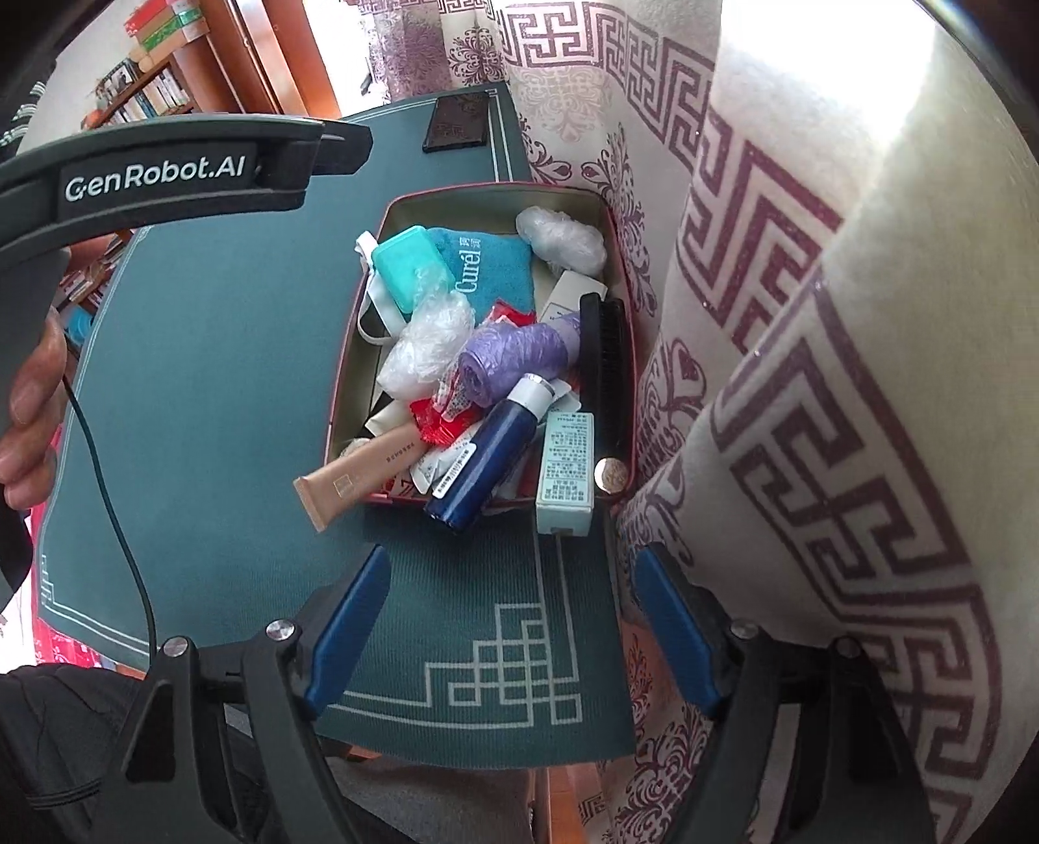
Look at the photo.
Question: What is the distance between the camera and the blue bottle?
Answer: 19.7 cm

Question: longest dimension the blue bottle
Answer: 8.8 cm

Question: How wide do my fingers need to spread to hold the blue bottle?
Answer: 2.5 cm

